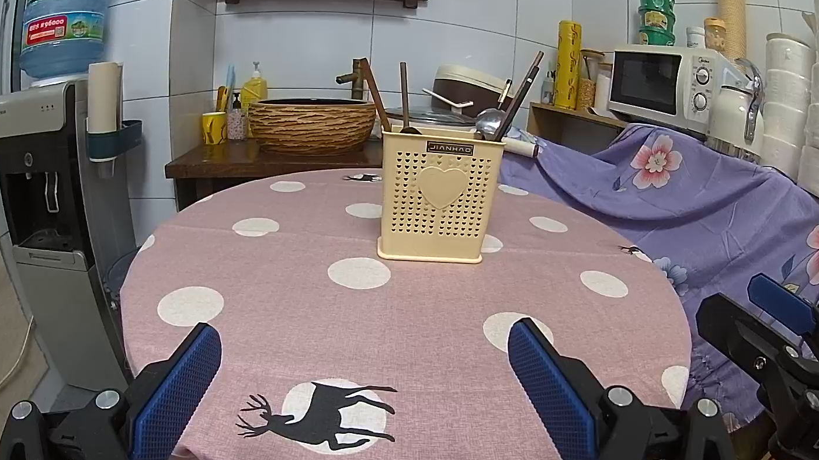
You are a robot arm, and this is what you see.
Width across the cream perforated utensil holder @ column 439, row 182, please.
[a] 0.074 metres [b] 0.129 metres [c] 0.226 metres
b
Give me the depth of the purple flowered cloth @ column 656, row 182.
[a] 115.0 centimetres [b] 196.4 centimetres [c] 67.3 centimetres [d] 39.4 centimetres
c
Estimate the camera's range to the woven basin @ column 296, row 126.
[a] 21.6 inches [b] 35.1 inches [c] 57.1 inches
b
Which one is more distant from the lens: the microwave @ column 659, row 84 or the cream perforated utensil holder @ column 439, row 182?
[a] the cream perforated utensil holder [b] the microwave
b
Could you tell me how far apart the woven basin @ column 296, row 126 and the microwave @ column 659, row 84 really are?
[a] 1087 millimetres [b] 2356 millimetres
a
